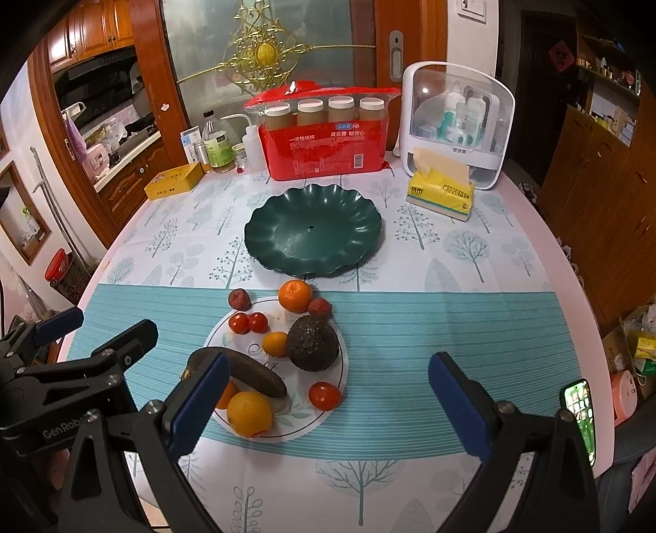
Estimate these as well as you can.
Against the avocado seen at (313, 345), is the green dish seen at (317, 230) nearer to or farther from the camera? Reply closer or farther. farther
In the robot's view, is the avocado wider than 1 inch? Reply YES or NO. YES
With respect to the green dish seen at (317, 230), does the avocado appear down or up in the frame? down
